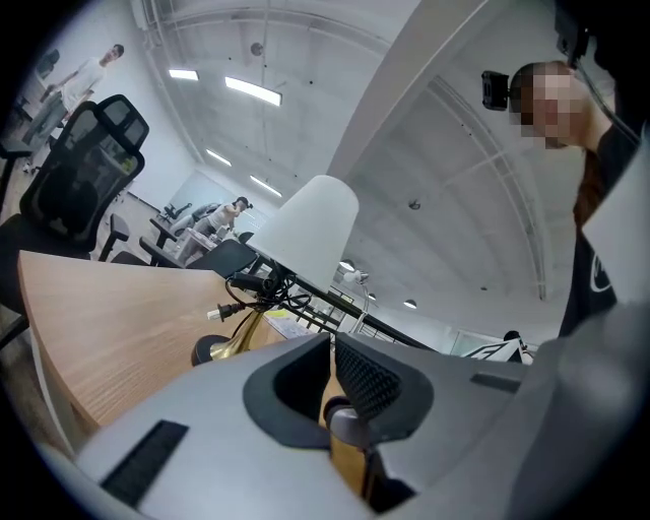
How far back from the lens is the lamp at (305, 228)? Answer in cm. 21.3 cm
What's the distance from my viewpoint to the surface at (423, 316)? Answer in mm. 6212 mm
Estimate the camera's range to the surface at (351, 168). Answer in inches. 57.5 in
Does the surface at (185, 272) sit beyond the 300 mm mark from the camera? yes
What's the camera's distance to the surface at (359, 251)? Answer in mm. 6423 mm
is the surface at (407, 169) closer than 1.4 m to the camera no
